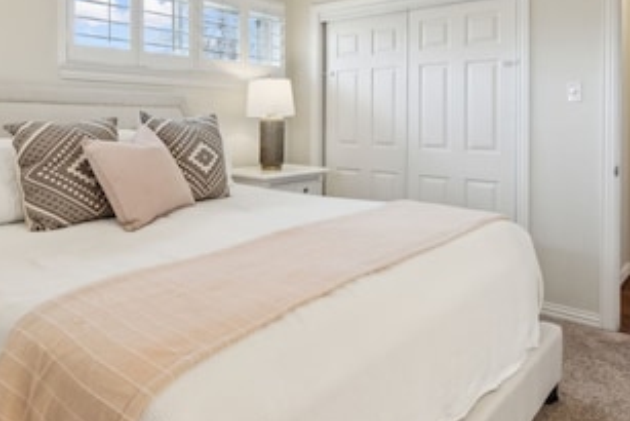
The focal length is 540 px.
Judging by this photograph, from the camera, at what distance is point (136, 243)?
73.2 inches

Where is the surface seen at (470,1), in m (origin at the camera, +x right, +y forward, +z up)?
(1.04, 3.65, 1.43)

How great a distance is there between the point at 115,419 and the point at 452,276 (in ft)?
3.66

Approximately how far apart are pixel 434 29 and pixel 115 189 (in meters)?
2.68

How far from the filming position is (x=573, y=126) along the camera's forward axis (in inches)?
131

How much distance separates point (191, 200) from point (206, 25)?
5.82ft

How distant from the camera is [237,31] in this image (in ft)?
12.9

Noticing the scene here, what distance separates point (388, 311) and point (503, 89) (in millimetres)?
2620

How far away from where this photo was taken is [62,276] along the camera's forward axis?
1468mm

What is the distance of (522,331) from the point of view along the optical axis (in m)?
2.10

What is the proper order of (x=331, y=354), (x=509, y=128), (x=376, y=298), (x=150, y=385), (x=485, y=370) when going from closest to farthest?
1. (x=150, y=385)
2. (x=331, y=354)
3. (x=376, y=298)
4. (x=485, y=370)
5. (x=509, y=128)

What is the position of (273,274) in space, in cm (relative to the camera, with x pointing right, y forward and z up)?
(-12, 149, -16)

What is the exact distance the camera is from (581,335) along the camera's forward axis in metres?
3.27

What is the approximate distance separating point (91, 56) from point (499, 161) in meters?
2.65

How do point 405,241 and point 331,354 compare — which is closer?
point 331,354

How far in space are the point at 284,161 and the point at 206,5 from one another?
1468mm

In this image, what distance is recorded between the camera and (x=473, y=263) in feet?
6.20

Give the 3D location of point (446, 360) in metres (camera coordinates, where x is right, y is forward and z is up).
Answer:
(0.34, 1.58, -0.38)

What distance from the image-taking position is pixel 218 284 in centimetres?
140

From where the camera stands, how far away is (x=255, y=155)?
14.0 ft

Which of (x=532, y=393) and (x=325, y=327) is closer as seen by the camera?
(x=325, y=327)

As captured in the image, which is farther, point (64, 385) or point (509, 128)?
point (509, 128)

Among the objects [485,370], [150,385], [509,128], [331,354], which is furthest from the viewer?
[509,128]
